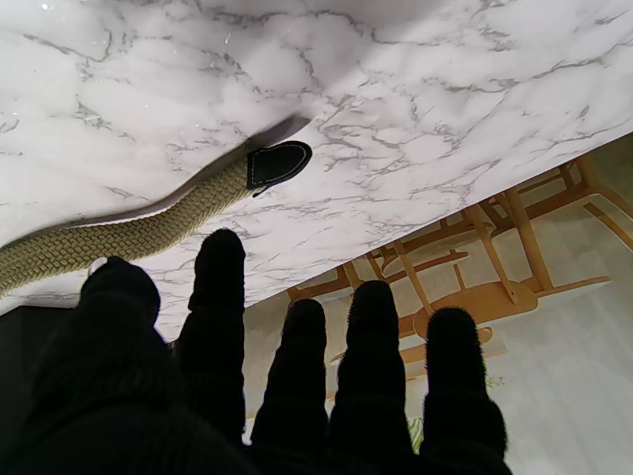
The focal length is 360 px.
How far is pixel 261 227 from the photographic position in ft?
1.061

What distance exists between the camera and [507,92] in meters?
0.245

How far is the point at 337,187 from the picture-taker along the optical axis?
0.296m

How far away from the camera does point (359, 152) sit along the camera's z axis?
259 mm

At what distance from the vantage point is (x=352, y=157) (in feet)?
0.859

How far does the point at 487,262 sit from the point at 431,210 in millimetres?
239

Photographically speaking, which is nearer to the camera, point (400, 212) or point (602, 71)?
point (602, 71)

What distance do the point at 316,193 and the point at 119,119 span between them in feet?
0.530

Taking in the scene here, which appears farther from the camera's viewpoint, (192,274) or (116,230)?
(192,274)

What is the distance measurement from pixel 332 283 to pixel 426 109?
1.560 ft

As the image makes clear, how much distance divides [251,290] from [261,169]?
1.049 feet

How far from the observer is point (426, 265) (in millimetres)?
624

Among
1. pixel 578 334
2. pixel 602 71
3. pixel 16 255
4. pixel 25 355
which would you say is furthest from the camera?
pixel 578 334

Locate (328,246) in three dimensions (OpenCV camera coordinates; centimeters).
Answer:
(1.3, 1.1, 43.0)

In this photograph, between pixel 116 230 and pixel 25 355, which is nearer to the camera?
pixel 116 230

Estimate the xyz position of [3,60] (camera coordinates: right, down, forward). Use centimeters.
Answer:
(-11.3, -6.4, 12.2)

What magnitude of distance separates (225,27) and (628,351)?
1.999 feet

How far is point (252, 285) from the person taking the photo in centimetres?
48.8

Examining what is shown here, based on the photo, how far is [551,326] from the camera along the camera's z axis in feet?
1.755

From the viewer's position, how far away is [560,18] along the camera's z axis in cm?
19.9

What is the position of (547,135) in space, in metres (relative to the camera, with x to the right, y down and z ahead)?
(0.194, -0.086, 0.326)

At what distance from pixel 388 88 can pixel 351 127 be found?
0.032 m

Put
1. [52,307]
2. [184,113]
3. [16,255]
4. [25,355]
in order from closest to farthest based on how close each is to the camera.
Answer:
1. [184,113]
2. [16,255]
3. [25,355]
4. [52,307]
